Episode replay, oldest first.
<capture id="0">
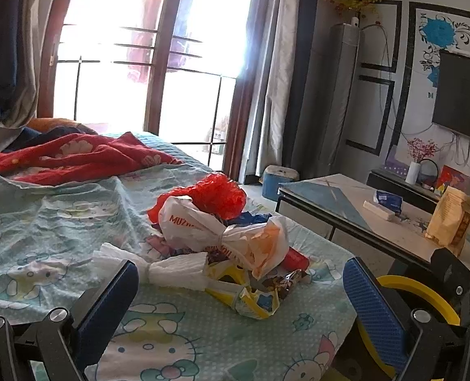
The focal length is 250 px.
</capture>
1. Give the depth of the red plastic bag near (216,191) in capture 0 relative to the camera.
355 millimetres from the camera.
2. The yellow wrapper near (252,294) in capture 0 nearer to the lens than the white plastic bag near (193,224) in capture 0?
Yes
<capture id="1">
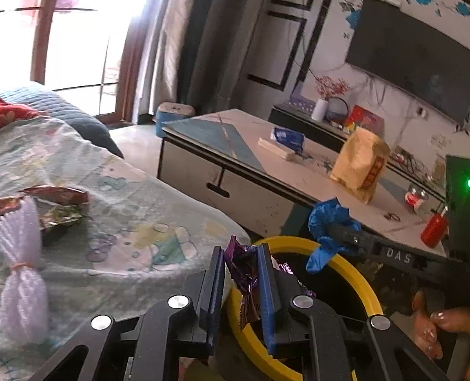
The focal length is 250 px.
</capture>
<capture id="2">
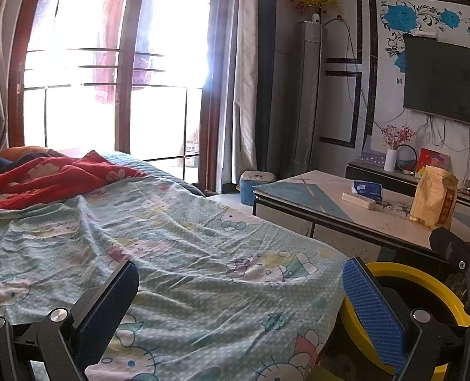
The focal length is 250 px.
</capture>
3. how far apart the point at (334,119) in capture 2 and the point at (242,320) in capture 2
~2617 millimetres
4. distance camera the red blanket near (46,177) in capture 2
It's about 489 millimetres away.
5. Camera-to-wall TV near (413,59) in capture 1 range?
Around 1534 millimetres.
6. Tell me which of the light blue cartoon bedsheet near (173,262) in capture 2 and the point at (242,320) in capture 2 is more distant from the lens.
The light blue cartoon bedsheet near (173,262) in capture 2 lies farther out.
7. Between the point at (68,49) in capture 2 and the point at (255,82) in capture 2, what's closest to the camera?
The point at (68,49) in capture 2 is closer.
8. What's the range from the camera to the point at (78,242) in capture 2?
Estimated at 331 millimetres.
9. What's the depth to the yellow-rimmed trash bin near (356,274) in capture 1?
That's 403 millimetres.
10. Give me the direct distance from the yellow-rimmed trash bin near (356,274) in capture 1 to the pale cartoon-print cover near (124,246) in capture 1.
Straight line: 387 millimetres.
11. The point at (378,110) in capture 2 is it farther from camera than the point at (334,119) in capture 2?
No
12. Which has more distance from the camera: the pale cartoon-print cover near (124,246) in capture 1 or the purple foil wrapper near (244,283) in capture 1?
The pale cartoon-print cover, it's more distant.
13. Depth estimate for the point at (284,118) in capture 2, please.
About 2432 millimetres from the camera.
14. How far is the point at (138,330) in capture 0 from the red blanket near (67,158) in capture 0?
Straight line: 500 millimetres.
